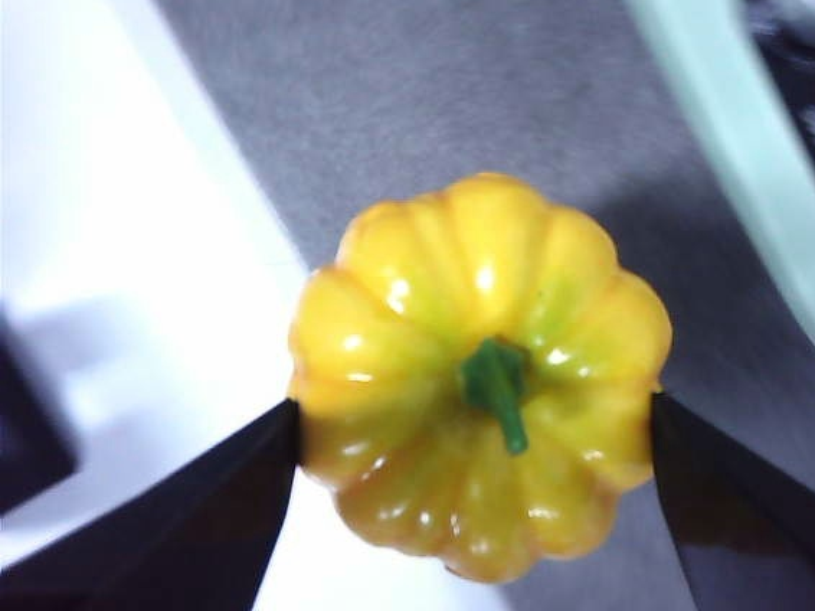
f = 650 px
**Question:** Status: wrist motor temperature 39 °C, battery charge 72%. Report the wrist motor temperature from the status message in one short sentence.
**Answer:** The wrist motor temperature is 39 °C.

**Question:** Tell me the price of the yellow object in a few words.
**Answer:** Can't tell from the photo.

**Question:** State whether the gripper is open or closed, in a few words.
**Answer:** Partly open, around an object.

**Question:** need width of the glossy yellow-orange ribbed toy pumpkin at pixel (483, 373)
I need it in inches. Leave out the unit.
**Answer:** 2.6

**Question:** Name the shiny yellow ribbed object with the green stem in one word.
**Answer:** Pumpkin

